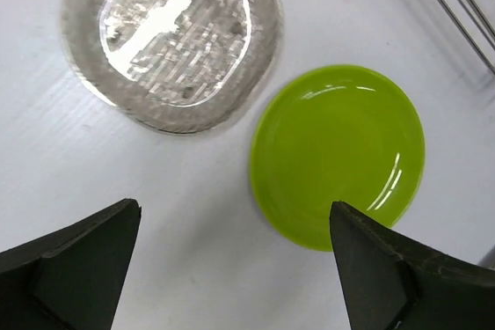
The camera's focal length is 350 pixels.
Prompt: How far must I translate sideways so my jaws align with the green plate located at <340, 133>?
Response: 8.5 cm right.

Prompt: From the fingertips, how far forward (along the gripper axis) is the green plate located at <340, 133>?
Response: 12.6 cm.

